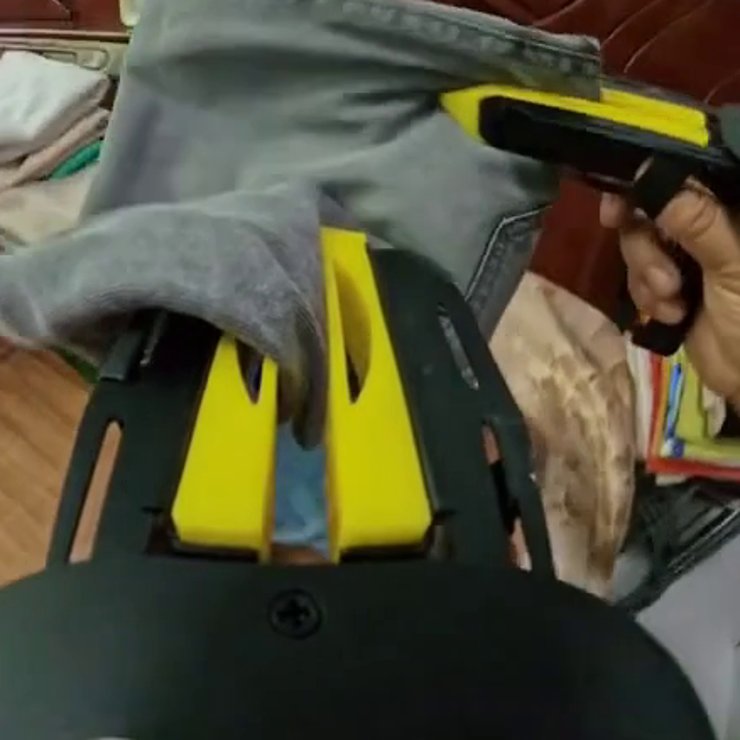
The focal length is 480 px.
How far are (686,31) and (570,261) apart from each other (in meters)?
0.41

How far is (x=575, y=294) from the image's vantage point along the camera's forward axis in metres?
0.69

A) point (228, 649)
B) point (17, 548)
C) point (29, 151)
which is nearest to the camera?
point (228, 649)

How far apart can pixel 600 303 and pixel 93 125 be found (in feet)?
2.80

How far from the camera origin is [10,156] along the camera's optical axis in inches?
20.76

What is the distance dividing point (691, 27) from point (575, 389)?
1.857 ft

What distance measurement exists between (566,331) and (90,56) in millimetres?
927

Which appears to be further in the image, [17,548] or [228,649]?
[17,548]

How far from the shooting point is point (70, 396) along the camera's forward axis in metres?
0.55

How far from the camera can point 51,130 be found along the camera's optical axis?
561 millimetres

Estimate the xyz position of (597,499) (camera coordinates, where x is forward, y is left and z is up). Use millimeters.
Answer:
(594, -293, -177)

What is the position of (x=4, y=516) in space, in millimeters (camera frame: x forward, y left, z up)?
(421, 381, -185)

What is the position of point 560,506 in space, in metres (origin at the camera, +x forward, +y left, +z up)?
(0.552, -0.225, -0.167)

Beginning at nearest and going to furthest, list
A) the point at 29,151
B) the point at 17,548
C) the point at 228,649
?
the point at 228,649, the point at 17,548, the point at 29,151

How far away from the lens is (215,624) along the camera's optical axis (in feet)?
0.17

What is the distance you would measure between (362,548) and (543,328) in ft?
2.05

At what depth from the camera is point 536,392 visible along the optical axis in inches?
24.56

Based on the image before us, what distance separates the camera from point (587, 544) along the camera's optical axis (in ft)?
1.88

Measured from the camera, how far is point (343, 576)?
0.06 metres

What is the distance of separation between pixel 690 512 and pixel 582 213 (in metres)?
0.49

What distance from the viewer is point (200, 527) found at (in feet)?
0.22

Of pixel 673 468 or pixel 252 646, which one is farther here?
pixel 673 468
